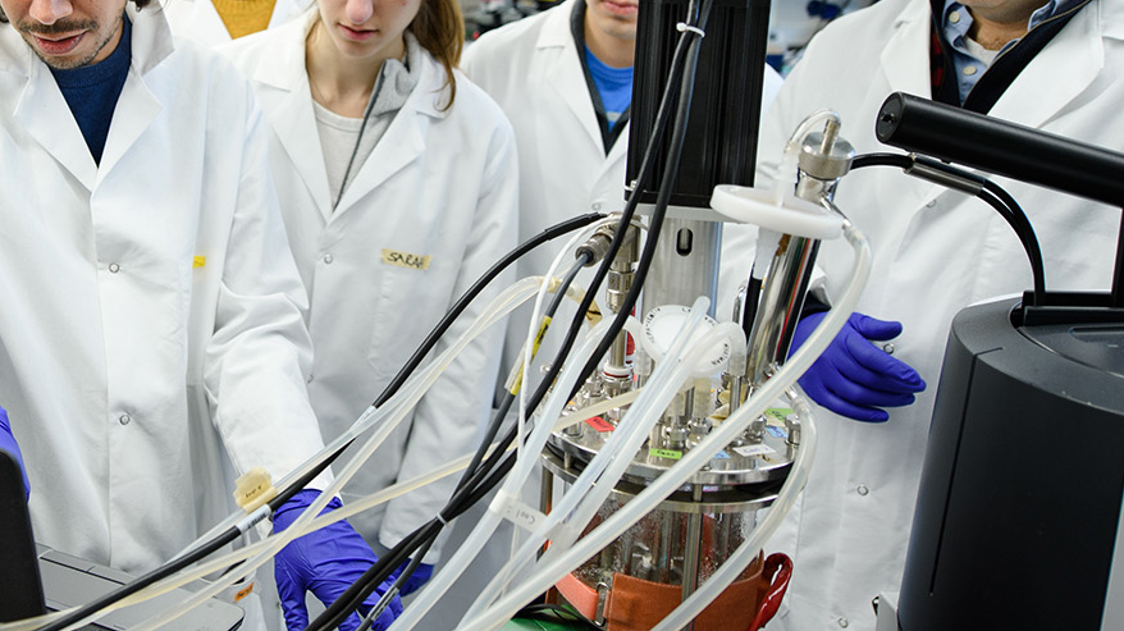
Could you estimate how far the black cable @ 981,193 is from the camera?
roughly 67.8 cm
